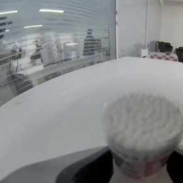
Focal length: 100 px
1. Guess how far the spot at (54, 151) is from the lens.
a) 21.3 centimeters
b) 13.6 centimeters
b
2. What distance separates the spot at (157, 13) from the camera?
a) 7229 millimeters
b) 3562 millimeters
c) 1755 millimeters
c
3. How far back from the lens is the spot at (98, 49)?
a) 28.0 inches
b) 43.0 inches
a
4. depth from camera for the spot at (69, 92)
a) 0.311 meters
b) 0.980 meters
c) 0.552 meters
a
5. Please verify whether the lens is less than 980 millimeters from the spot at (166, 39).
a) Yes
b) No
b
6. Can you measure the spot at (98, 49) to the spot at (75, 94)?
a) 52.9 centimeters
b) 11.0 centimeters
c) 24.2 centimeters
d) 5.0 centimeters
a
